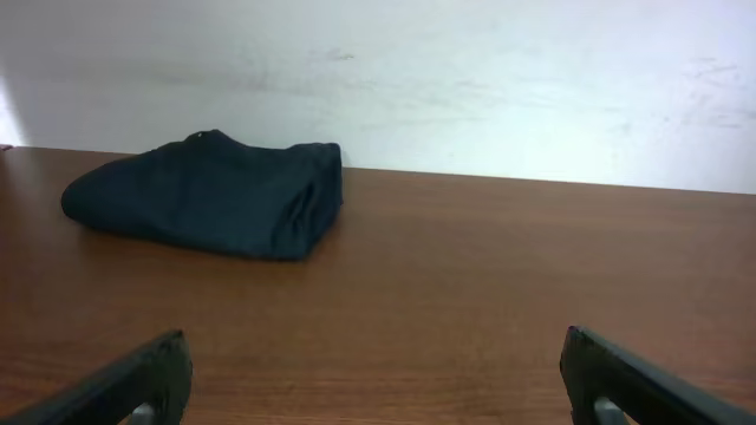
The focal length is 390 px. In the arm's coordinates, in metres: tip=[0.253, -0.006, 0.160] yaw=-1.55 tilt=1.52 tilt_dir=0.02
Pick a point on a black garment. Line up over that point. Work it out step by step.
Black garment: at (210, 194)
Where the gripper would land: below the picture
Offset right in the picture ~ -0.178 m
Offset up in the picture ~ 0.314 m
Picture right, in the arm's axes = (cos(yaw), sin(yaw)) = (cos(-1.55), sin(-1.55)) = (0.021, -1.000)
Picture up, in the arm's axes = (-sin(yaw), cos(yaw)) = (1.000, 0.021)
Move = offset right * picture right + offset up * picture up = -0.178 * (0.021, -1.000) + 0.314 * (1.000, 0.021) = (0.310, 0.185) m
Goal = tip + move = (0.253, -0.006) + (0.310, 0.185) = (0.563, 0.179) m
Distance to move = sqrt(0.310**2 + 0.185**2) = 0.361 m
Lined up already (within 0.02 m)? 0.361 >= 0.02, so no
